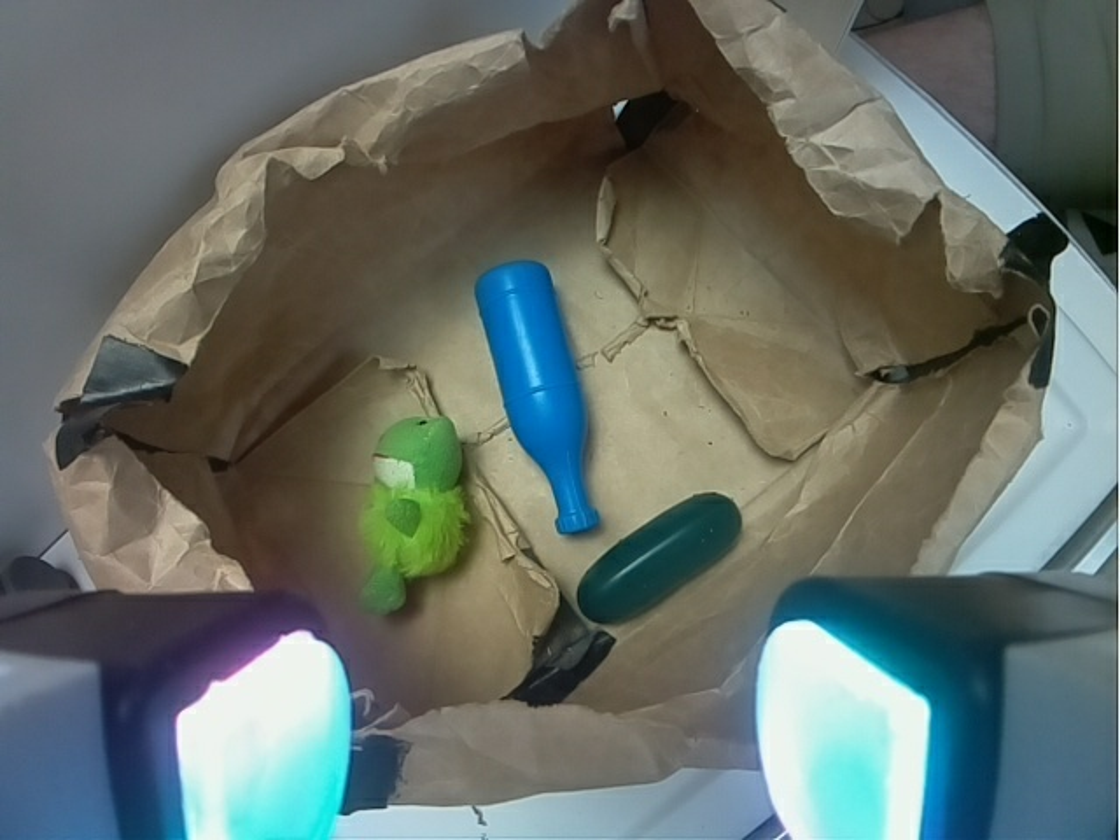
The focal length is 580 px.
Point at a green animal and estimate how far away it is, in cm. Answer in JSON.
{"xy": [419, 511], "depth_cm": 21.5}
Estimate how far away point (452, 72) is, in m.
0.175
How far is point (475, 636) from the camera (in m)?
0.234
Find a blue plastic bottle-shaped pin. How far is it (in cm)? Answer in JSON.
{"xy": [538, 387], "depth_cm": 22.6}
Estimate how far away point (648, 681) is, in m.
0.216
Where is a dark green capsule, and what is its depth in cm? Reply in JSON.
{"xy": [660, 555], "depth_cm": 22.1}
